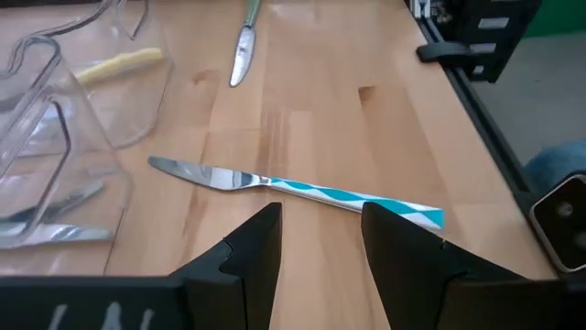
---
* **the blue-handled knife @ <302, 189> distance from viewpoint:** 212 mm
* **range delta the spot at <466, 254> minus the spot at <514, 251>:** -112 mm
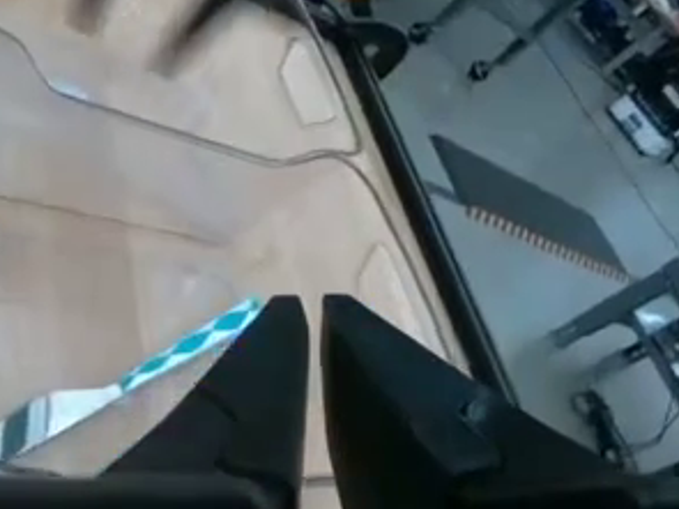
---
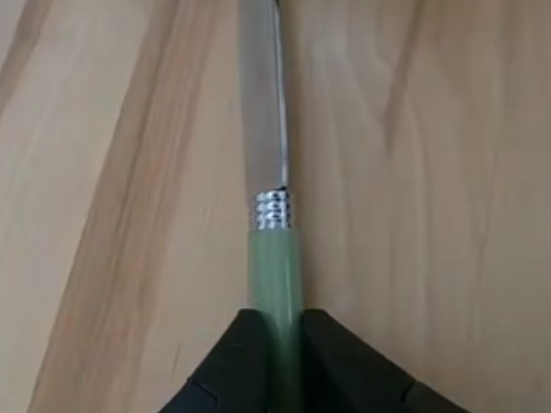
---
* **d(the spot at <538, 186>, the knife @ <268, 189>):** 42 mm
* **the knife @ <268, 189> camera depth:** 94 mm
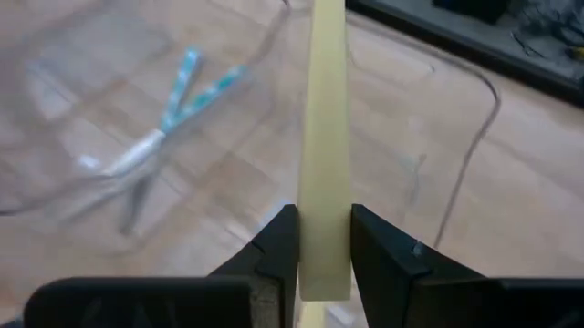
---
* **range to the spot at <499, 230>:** 263 mm
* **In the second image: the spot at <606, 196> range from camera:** 4428 mm
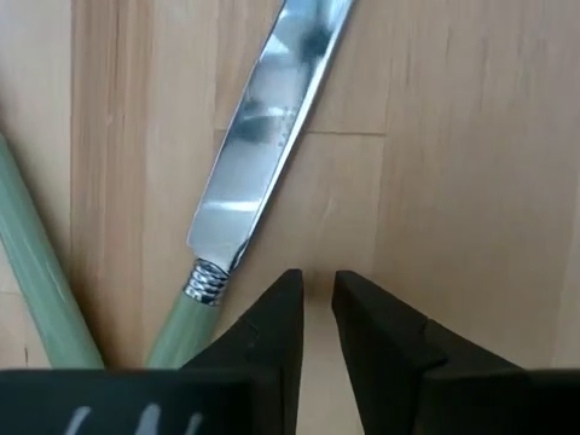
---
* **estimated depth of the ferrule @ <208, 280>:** 91 mm
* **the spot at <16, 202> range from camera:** 97 mm
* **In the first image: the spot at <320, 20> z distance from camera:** 393 mm
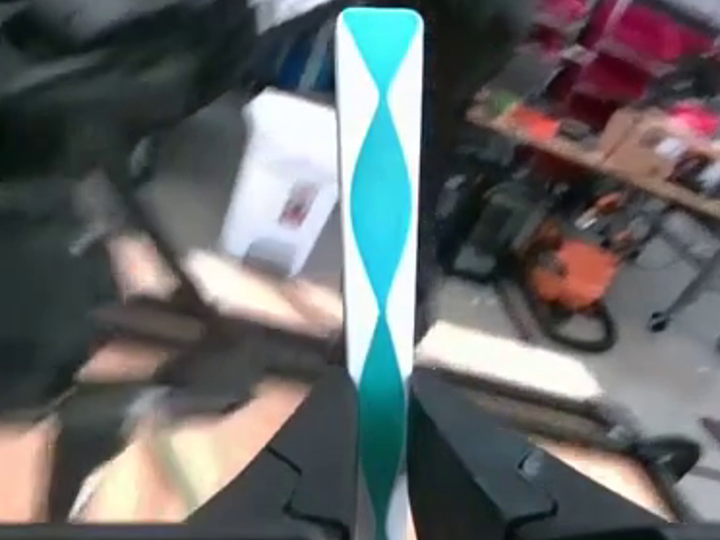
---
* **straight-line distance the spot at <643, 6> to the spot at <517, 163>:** 1170 mm
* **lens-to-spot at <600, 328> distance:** 3286 mm
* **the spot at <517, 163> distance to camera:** 3247 mm
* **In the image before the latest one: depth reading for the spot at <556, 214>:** 87 mm
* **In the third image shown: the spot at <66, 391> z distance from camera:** 94 mm
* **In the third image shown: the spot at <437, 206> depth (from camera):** 90 mm
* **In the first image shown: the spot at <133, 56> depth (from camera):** 332 mm
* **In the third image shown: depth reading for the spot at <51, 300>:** 100 mm
